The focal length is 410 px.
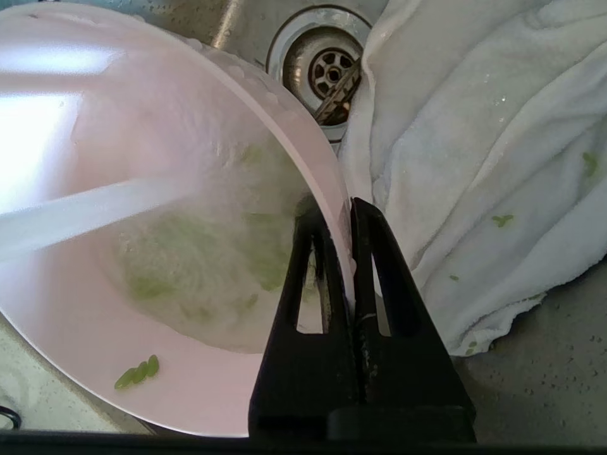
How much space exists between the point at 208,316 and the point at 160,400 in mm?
43

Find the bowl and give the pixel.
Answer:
[86, 189]

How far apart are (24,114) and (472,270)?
32.9 cm

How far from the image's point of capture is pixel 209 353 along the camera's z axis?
0.20m

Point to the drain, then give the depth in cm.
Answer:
(330, 63), 37.6 cm

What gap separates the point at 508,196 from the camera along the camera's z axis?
315mm

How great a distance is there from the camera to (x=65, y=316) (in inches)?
7.44

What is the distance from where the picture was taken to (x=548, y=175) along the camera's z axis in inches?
11.74

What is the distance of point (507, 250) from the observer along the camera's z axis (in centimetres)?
32.9

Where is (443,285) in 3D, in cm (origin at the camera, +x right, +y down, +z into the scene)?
(12.8, 5.3, 37.2)

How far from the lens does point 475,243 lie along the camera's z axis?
340 millimetres

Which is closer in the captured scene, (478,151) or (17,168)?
(17,168)

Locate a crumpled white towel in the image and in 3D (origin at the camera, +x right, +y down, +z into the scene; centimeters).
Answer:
[528, 158], at (16.5, -5.0, 29.6)

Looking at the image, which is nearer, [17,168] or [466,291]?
[17,168]

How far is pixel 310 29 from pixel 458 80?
14.7 centimetres

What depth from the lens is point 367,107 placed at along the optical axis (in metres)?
0.34

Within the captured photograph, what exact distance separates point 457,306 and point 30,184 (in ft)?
1.10

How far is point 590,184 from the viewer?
0.29 meters

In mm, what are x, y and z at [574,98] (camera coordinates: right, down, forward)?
(178, -84, 265)

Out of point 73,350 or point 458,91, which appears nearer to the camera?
point 73,350

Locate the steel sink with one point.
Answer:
(591, 379)
